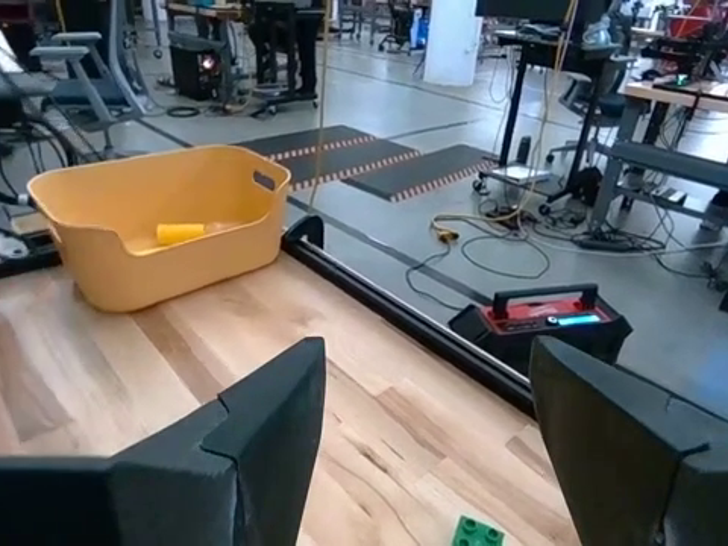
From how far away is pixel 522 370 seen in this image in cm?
139.3

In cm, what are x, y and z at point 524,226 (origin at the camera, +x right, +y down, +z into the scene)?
(101.7, -29.3, 310.0)

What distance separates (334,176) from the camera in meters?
3.64

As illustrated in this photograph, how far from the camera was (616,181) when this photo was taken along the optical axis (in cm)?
295.9

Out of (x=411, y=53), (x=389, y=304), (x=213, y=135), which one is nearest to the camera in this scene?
(x=389, y=304)

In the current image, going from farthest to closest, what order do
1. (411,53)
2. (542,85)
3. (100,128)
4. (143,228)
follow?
1. (411,53)
2. (542,85)
3. (100,128)
4. (143,228)

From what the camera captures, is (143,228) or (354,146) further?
(354,146)

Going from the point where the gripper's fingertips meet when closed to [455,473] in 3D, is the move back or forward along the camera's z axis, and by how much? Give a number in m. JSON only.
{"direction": "forward", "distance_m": 0.298}

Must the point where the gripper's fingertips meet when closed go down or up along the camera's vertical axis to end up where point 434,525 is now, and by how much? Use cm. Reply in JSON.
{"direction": "down", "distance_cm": 17.1}

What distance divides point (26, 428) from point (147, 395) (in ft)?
0.32

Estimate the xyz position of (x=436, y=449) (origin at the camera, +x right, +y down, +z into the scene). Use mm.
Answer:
(63, 154, 428)

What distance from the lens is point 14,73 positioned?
38.20 inches

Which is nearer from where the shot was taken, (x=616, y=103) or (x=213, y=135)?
(x=616, y=103)

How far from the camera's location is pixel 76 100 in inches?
109.84

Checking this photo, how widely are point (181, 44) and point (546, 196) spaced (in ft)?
12.26

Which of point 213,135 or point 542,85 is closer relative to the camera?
point 542,85

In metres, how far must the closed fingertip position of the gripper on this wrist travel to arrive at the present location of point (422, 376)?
0.41

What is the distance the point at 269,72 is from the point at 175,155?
5036 millimetres

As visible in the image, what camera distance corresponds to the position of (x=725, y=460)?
55mm

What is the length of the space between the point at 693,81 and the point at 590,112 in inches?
24.56

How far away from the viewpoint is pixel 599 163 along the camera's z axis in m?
3.51

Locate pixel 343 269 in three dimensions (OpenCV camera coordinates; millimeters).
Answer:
(-26, -5, 659)

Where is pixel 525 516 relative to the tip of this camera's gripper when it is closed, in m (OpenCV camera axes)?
(0.112, 0.171, 0.268)

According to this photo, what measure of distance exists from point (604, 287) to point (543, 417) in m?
2.67

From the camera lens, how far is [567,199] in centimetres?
349.4

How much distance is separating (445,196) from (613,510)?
347.6 centimetres

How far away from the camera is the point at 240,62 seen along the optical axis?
17.470 feet
